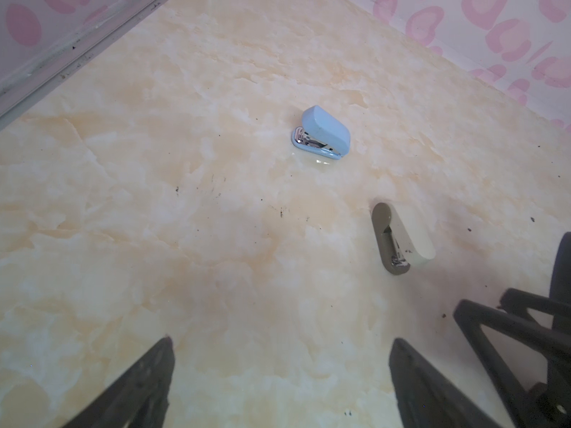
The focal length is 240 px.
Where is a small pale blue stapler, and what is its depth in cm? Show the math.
Position in the image: (323, 136)
Endpoints: (301, 123), (349, 147)
Span in pixels = √((349 - 301)² + (147 - 123)²) = 54 px
Actual span ≈ 5.6 cm
Distance = focal length · actual span / span in pixels = 240 · 5.6 / 54 = 24.9 cm
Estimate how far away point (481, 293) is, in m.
0.257
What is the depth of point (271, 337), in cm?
18.6
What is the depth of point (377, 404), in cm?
18.7
